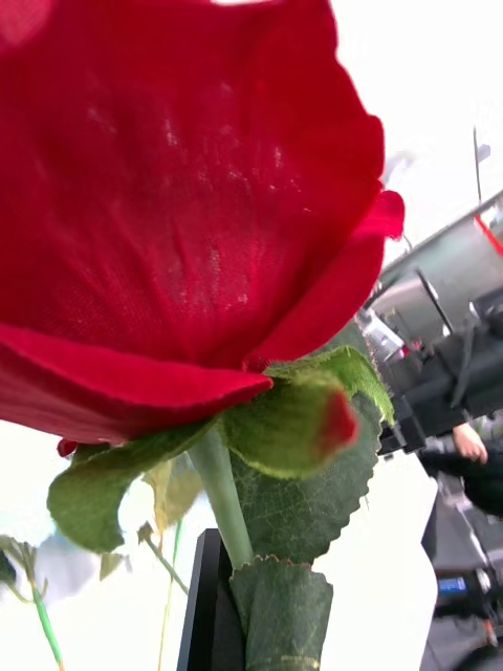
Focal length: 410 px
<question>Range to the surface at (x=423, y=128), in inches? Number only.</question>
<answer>105.9</answer>
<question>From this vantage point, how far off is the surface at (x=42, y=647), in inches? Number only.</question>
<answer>10.3</answer>
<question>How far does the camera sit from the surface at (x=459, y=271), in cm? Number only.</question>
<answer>326.2</answer>
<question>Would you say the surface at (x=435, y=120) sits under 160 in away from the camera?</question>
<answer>Yes.</answer>
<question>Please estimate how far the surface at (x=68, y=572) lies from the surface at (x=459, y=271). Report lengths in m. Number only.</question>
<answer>3.541</answer>
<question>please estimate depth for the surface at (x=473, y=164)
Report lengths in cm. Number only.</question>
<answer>290.9</answer>
